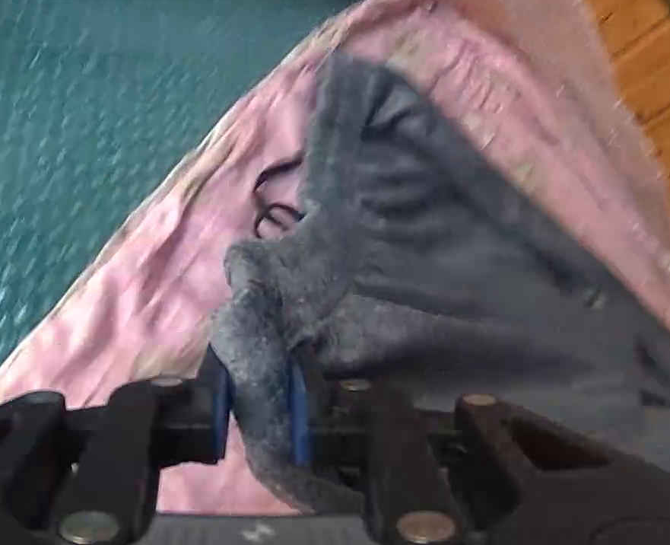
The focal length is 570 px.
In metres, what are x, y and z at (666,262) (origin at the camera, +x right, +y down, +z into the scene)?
(0.460, -0.006, 0.685)

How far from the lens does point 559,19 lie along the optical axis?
418 millimetres

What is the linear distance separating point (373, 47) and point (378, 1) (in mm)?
44

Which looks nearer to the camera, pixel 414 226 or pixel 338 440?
pixel 338 440

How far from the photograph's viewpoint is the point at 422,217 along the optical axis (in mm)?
373

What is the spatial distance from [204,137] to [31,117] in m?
0.103

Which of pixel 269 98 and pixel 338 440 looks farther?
pixel 269 98

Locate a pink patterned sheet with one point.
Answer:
(150, 275)

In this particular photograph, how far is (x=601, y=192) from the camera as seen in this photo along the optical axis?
60.3cm

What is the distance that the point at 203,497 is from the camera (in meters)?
0.242

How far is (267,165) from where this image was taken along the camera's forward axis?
333 mm

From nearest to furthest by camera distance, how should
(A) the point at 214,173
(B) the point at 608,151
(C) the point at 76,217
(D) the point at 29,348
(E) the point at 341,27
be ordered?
(D) the point at 29,348
(C) the point at 76,217
(A) the point at 214,173
(E) the point at 341,27
(B) the point at 608,151

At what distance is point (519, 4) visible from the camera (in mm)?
410

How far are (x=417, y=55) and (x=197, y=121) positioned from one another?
26.1 cm

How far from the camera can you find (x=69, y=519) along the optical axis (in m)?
0.059

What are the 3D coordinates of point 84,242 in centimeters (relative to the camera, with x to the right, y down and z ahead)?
(-11.8, -1.3, 25.1)

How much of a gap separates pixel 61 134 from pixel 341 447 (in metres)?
0.238

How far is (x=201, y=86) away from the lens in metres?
0.330

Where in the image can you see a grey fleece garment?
[439, 237]
